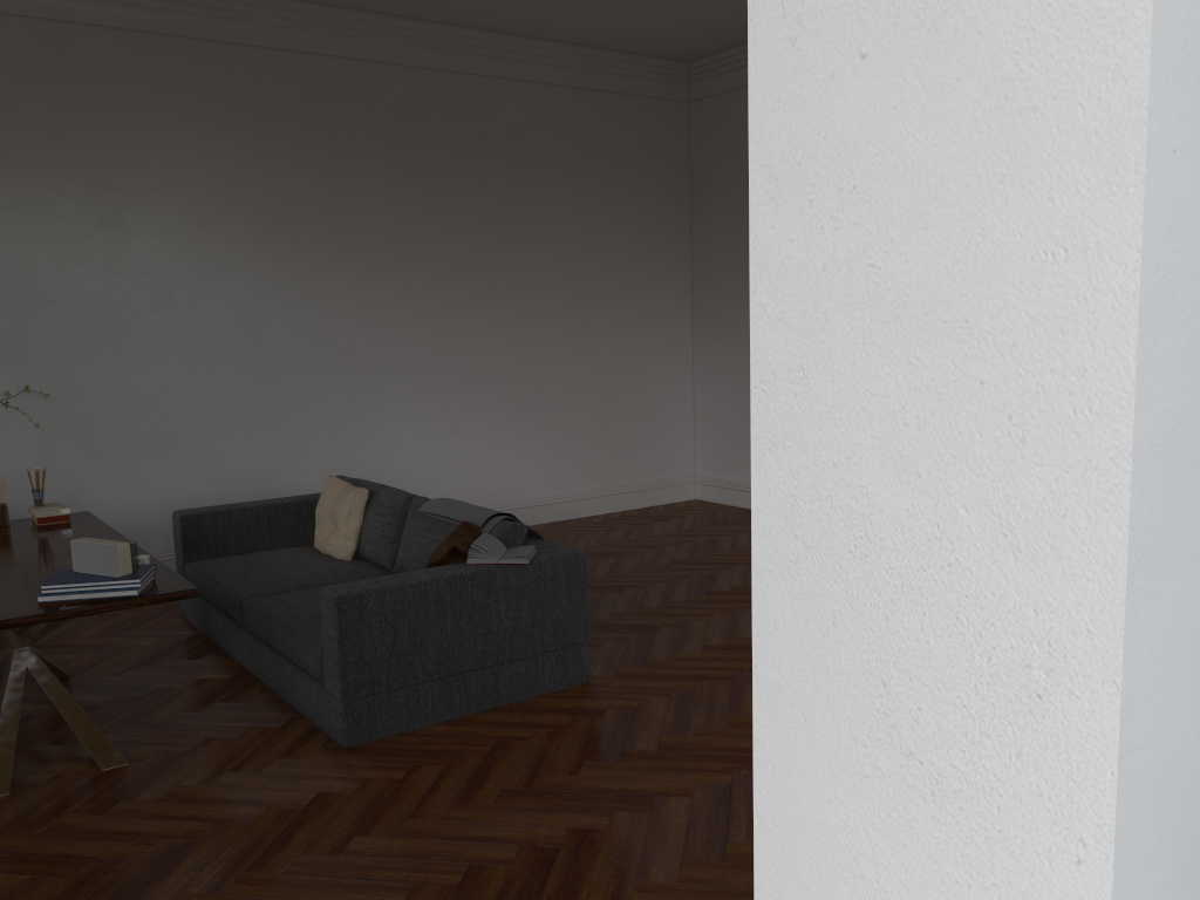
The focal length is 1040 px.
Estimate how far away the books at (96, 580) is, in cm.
393.7
